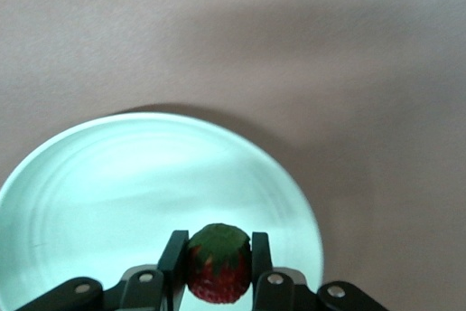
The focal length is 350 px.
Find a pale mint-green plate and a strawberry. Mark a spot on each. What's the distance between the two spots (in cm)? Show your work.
Pale mint-green plate: at (85, 192), depth: about 21.5 cm
Strawberry: at (218, 266), depth: about 14.0 cm
Difference across the image: about 8.9 cm
Depth difference = 21.5 - 14.0 = 7.5 cm
Distance = sqrt(difference across the image^2 + depth difference^2) = sqrt(8.9^2 + 7.5^2) = 11.6 cm
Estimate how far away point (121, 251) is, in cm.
22.7
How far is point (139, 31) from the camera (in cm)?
19.6
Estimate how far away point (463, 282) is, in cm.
24.9
